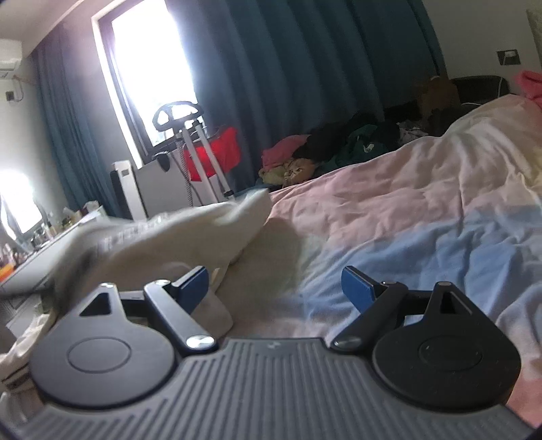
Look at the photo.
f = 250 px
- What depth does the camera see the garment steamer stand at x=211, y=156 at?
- The garment steamer stand at x=211, y=156 appears at a camera distance of 123.6 centimetres.
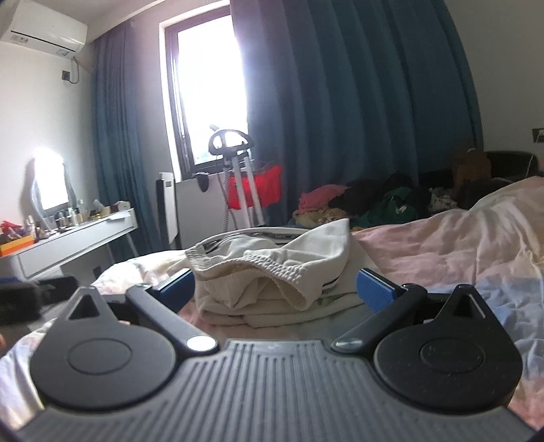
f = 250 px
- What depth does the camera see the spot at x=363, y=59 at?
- The spot at x=363, y=59 appears at a camera distance of 138.9 centimetres.
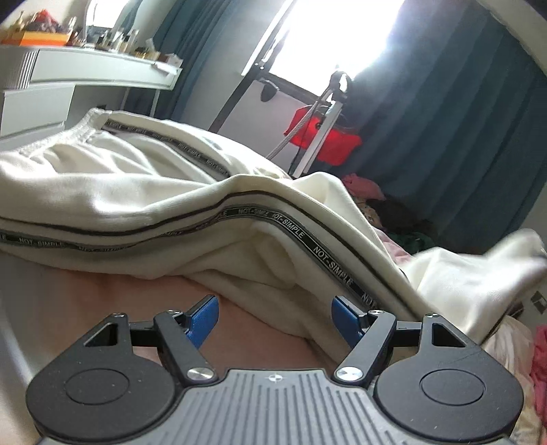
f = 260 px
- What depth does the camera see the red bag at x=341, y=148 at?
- The red bag at x=341, y=148 appears at a camera distance of 126.3 centimetres.
